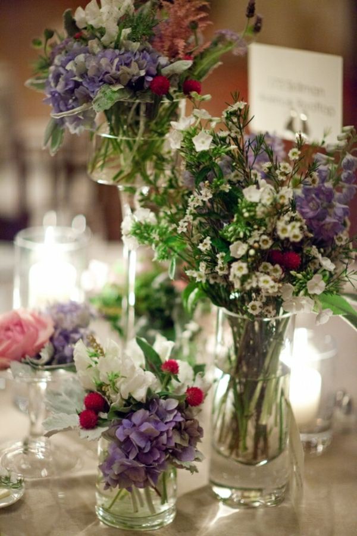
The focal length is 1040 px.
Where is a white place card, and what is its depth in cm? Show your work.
Location: (294, 91)
Edges: (248, 59), (341, 124)
Size in the image = sqrt((341 - 248)**2 + (124 - 59)**2) = 113 px
Real size ~ 14.1 cm
Distance = focal length * real size / size in the image = 1040 * 14.1 / 113 = 129.8 cm
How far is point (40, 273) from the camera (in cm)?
142.0
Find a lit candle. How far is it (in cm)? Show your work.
Location: (304, 381)
Edges: (302, 328), (306, 425)
Size in the image = sqrt((306 - 302)**2 + (425 - 328)**2) = 97 px
Real size ~ 11.5 cm
Distance = focal length * real size / size in the image = 1040 * 11.5 / 97 = 123.3 cm
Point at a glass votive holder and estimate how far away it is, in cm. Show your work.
Location: (313, 388)
Edges: (312, 329), (315, 454)
Size in the image = sqrt((315 - 312)**2 + (454 - 329)**2) = 125 px
Real size ~ 14.8 cm
Distance = focal length * real size / size in the image = 1040 * 14.8 / 125 = 123.1 cm
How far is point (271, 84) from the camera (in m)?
1.32
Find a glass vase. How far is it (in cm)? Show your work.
Location: (132, 166)
Edges: (125, 343), (137, 100)
Size in the image = sqrt((137 - 125)**2 + (343 - 100)**2) = 243 px
Real size ~ 27.3 cm
Distance = focal length * real size / size in the image = 1040 * 27.3 / 243 = 116.8 cm
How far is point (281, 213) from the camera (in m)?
0.99
